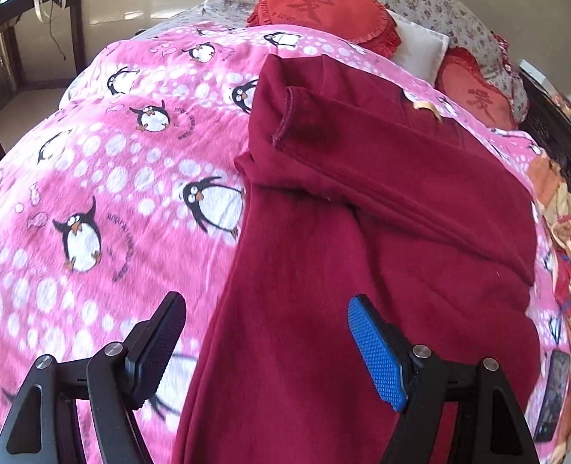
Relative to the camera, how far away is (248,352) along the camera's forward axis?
0.15m

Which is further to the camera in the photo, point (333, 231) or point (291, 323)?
point (333, 231)

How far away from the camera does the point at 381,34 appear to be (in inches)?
20.58

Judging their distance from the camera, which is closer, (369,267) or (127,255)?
(127,255)

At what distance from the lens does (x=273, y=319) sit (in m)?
0.16

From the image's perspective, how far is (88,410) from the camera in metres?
0.10

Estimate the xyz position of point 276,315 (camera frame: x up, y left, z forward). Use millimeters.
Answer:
(-53, 5, 162)

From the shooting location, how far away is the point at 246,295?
0.541 ft

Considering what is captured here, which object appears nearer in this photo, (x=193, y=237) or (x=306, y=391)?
(x=306, y=391)

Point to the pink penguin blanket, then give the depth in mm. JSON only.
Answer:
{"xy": [97, 192], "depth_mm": 172}

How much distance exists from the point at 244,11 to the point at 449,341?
1.00m

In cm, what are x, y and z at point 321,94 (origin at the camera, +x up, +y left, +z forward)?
(14.7, -4.0, 25.4)

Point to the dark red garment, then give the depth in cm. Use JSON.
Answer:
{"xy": [376, 252], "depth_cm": 20.5}

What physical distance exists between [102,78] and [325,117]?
0.32 m

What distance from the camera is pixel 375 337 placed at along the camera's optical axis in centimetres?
8.7

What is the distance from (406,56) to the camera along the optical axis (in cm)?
58.9

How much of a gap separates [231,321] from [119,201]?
12.8 centimetres

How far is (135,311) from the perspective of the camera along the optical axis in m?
0.15

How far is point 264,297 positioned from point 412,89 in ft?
1.30
